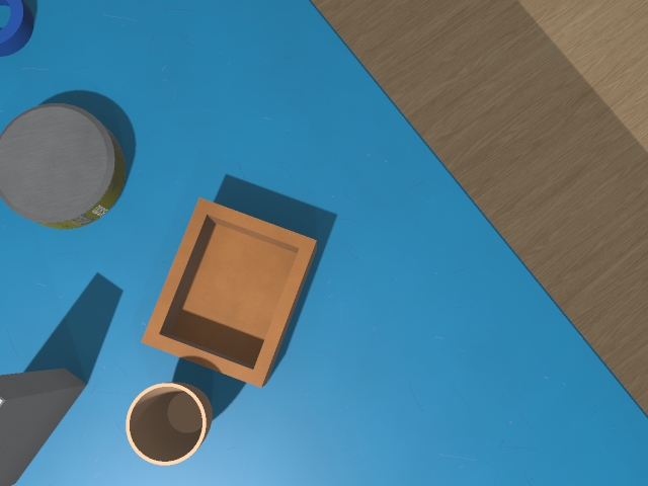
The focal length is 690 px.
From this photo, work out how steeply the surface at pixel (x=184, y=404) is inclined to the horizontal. 0°
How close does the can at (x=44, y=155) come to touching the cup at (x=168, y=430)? 13 centimeters
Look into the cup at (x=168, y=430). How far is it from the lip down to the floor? 7 centimeters
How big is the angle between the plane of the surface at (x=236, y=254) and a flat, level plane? 0°
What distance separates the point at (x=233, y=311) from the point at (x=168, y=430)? 9 centimeters
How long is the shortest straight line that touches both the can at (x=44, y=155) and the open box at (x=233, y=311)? 6 centimeters
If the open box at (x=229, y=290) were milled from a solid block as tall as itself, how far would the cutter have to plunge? 3 centimeters
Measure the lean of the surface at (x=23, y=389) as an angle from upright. 0°
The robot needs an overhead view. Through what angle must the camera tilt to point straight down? 8°
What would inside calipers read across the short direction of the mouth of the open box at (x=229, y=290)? 7 centimeters
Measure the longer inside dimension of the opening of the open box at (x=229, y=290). 8 centimeters
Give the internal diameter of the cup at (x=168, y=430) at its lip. 4 centimeters
